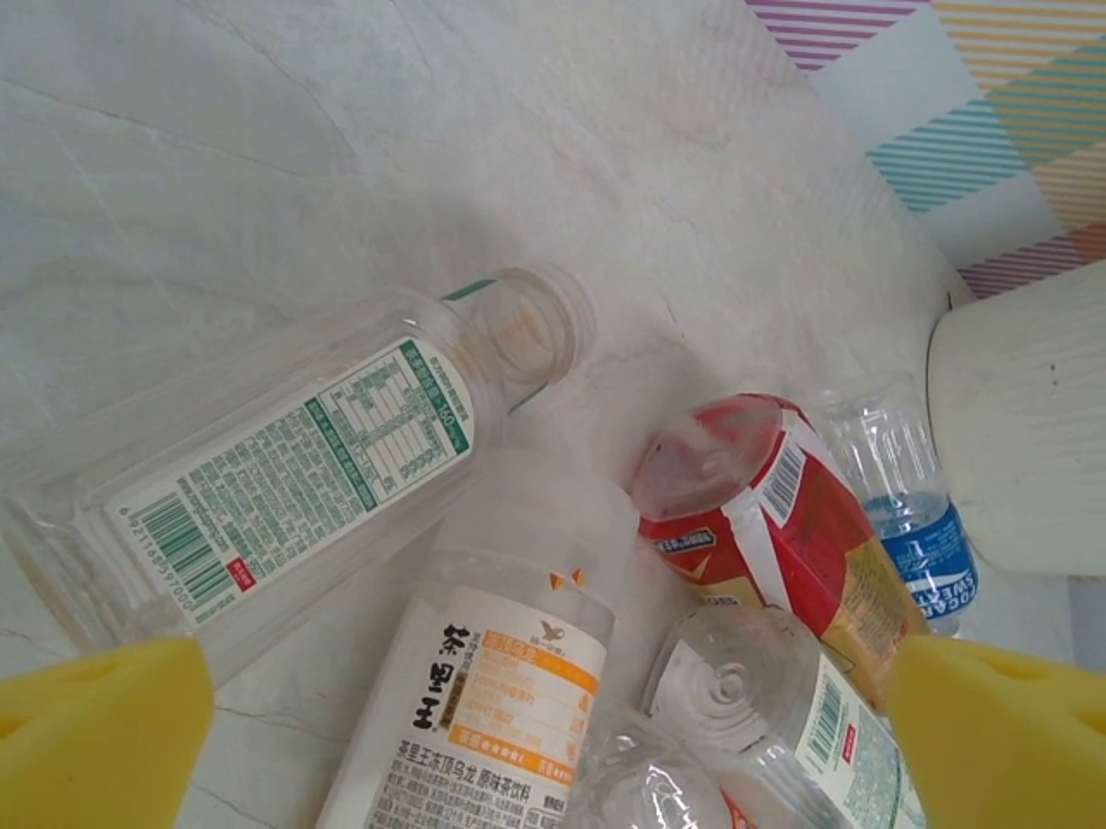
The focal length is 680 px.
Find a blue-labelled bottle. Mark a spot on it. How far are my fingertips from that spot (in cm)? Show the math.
Where the fingertips would meet: pixel (548, 673), depth ≈ 9.3 cm
Blue-labelled bottle: pixel (873, 423), depth ≈ 32.4 cm
Ahead = object depth − fingertip depth = 32.4 − 9.3 = 23.1 cm
Right of the fingertips ≈ 15.8 cm
Down from the fingertips ≈ -3.2 cm
Total distance = √(ahead² + right² + down²) = √(23.1² + 15.8² + (-3.2)²) = 28.2 cm
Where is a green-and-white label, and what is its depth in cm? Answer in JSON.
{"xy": [244, 510], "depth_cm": 12.6}
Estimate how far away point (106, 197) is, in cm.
17.3
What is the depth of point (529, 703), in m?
0.161
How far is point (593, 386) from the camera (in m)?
0.276
